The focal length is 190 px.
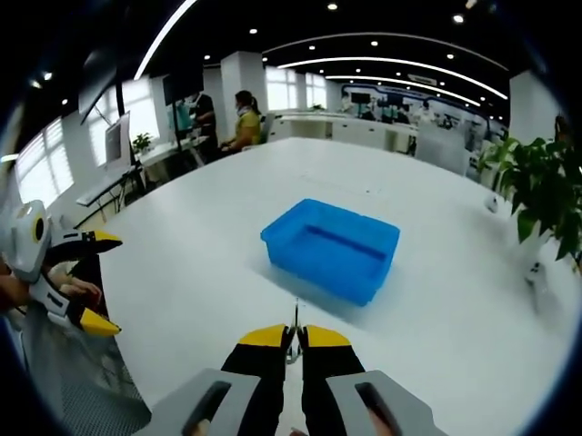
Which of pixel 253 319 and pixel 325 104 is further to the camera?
pixel 325 104

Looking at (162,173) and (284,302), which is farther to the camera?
(162,173)

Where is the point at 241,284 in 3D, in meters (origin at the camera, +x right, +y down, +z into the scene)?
(-0.072, 0.074, 0.253)

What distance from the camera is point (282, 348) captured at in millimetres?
75

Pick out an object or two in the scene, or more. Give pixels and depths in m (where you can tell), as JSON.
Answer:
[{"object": "tweezers", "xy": [296, 317]}, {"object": "container", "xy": [332, 245], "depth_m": 0.303}]

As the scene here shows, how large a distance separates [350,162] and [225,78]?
4.114 meters

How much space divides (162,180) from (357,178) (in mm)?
2809

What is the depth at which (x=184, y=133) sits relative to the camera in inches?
54.79

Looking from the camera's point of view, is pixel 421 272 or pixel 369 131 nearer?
pixel 421 272

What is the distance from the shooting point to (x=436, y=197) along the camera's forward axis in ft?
1.457

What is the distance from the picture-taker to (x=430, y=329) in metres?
0.173

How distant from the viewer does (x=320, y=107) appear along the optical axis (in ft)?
15.438

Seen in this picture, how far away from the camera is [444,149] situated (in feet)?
3.389

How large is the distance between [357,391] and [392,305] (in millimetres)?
201

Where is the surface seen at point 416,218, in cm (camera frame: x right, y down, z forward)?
(27.1, -3.0, 36.3)

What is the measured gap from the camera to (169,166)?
2.076m

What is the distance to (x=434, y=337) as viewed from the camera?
6.41 inches

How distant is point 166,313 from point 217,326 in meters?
0.085
